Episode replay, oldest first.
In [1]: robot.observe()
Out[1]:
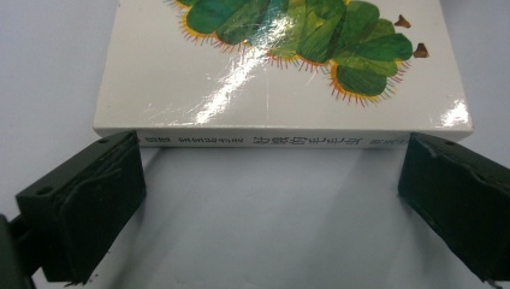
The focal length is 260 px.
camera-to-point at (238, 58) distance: 4 inches
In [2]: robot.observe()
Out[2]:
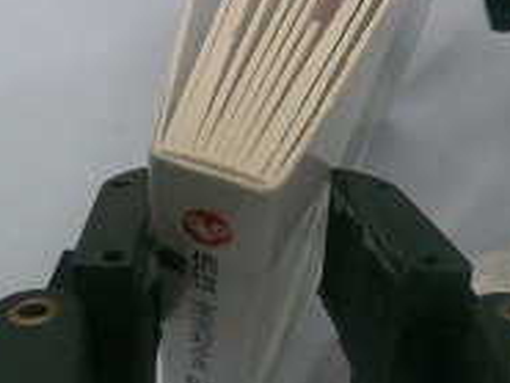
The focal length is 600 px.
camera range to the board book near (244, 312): 3 inches
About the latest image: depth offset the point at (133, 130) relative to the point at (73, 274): 7 inches
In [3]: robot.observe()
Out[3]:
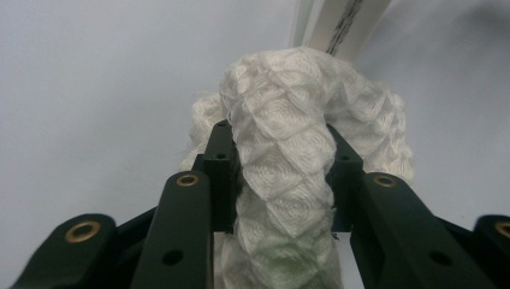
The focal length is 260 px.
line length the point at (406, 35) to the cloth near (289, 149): 8 inches
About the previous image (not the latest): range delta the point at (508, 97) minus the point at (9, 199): 3 inches
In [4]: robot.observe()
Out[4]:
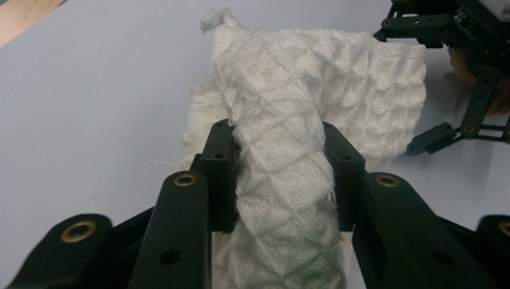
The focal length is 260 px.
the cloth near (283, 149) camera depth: 3 inches
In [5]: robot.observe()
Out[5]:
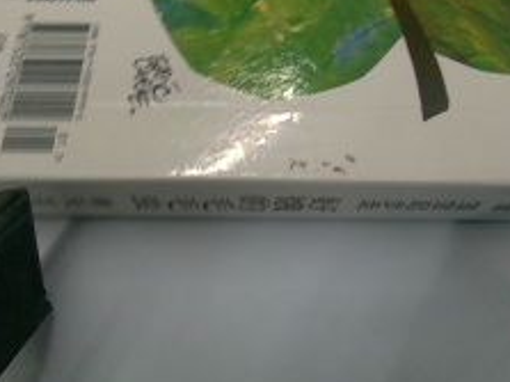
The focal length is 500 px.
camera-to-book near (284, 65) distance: 4 inches
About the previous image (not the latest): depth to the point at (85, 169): 8 inches
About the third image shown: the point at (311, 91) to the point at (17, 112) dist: 6 inches
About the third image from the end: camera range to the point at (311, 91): 3 inches
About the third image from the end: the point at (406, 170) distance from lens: 5 inches
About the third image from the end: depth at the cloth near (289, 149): 3 inches
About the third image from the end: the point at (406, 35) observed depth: 9 inches
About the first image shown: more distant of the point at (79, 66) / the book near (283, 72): the point at (79, 66)
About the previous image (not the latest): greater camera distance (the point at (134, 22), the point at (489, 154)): the point at (134, 22)
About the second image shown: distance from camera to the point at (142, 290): 3 inches
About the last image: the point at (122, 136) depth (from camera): 4 inches
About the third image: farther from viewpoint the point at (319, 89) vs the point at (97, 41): the point at (97, 41)
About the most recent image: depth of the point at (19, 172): 3 inches
